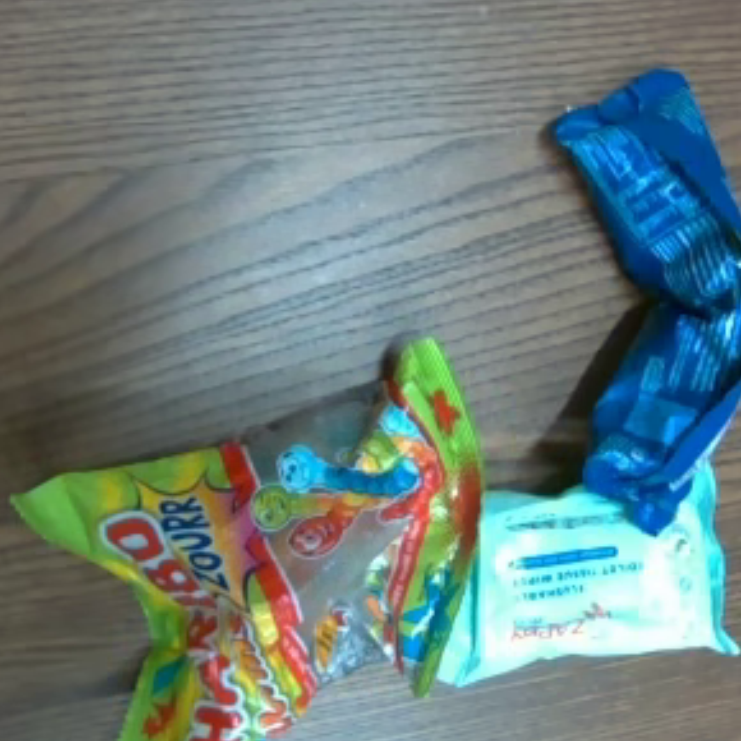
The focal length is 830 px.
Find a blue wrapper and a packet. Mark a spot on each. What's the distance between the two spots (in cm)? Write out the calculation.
Blue wrapper: at (640, 141), depth ~ 31.7 cm
Packet: at (588, 588), depth ~ 33.2 cm
Offset in the image plane ~ 17.5 cm
Depth offset = 33.2 - 31.7 = 1.5 cm
Straight-line distance = sqrt(offset in the image plane**2 + depth offset**2) = sqrt(17.5**2 + 1.5**2) = 17.6 cm
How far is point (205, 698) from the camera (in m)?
0.295
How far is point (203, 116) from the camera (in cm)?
31.2
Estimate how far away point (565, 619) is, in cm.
33.0
